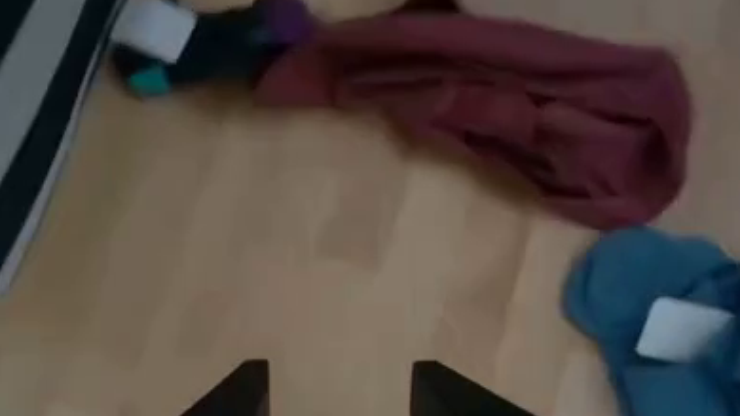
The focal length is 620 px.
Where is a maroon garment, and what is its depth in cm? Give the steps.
Position in the image: (551, 101)
Opposite edges: (329, 25), (684, 160)
Span in pixels = √((684 - 329)² + (160 - 25)²) = 380 px
Actual span ≈ 23.1 cm
Distance = focal length × actual span / span in pixels = 620 × 23.1 / 380 = 37.7 cm
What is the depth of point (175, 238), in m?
0.403
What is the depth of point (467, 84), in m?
0.383
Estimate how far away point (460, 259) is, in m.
0.398
